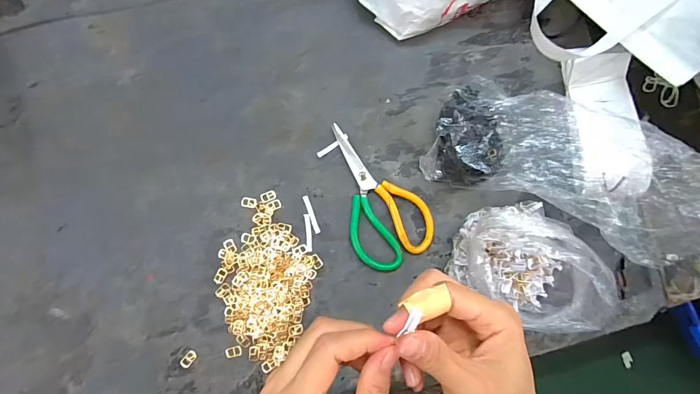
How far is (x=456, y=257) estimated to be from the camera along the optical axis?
437 millimetres

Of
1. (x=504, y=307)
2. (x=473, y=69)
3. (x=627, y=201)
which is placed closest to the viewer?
(x=504, y=307)

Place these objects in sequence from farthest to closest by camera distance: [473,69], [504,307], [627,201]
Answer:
[473,69]
[627,201]
[504,307]

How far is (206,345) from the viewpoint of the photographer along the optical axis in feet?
1.41

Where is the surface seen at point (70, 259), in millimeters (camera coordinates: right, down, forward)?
(-330, 74, 416)

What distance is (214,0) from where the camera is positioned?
1.549 feet

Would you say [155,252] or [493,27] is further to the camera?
[493,27]

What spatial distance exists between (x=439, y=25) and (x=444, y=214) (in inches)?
10.31

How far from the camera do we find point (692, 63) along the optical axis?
1.268 feet

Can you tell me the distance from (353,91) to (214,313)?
13.17 inches

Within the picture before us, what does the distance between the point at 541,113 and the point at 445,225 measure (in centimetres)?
17.5

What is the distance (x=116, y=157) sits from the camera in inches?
17.07

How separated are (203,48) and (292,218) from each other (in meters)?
0.25

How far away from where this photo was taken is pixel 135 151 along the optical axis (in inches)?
17.16

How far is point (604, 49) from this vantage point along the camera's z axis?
0.44 m

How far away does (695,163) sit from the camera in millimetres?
376

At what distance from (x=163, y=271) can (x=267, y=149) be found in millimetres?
197

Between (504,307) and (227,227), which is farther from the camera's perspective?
(227,227)

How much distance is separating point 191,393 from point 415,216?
0.35 metres

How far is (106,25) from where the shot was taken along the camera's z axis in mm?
442

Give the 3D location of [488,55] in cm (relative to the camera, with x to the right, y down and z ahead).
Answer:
(19.3, -19.6, 48.9)

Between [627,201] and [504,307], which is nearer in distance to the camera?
[504,307]

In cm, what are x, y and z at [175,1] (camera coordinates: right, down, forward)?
(-23.0, -25.8, 46.4)
